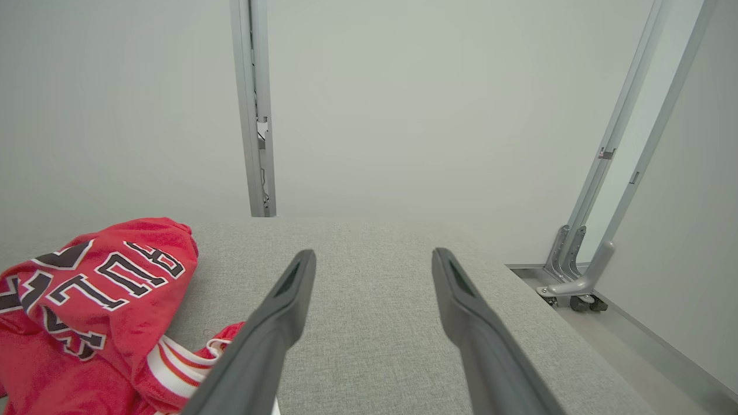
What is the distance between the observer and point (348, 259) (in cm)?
38.9

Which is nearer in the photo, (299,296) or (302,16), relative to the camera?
(299,296)

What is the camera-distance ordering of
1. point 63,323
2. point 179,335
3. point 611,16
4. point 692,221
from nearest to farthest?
point 63,323 < point 179,335 < point 692,221 < point 611,16

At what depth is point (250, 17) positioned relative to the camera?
661 millimetres

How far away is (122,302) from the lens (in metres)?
0.19

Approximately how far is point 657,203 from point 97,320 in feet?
3.47

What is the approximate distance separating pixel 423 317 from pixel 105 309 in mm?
268

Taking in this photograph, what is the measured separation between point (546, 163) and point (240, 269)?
901 millimetres

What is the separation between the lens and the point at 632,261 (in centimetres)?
76.6

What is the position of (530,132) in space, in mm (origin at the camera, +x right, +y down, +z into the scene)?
(461, -214, 838)

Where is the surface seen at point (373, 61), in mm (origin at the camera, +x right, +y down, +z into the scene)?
(9, -350, 721)

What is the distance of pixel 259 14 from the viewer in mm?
654

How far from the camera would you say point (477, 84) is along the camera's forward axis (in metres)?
0.77

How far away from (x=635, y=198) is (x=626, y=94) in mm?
304

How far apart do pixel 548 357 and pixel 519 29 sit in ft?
2.55

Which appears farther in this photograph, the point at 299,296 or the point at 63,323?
the point at 63,323

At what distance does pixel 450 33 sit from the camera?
721 mm

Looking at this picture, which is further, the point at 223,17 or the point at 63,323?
the point at 223,17

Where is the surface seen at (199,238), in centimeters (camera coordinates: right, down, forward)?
(-24.1, 4.4, 40.5)

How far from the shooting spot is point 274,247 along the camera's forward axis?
0.40 meters

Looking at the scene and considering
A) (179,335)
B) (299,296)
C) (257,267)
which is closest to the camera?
(299,296)

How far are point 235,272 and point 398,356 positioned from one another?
0.681 ft

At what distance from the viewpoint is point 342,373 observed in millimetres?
228
